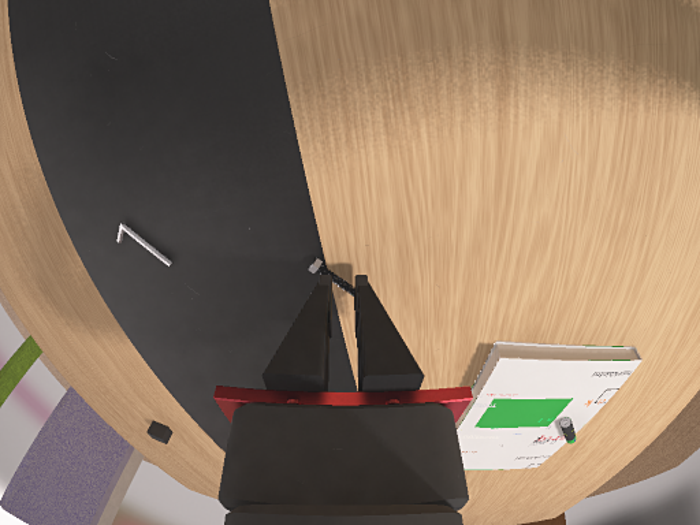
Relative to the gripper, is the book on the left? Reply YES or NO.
NO.
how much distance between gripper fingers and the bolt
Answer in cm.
0.8
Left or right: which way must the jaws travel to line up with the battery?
right
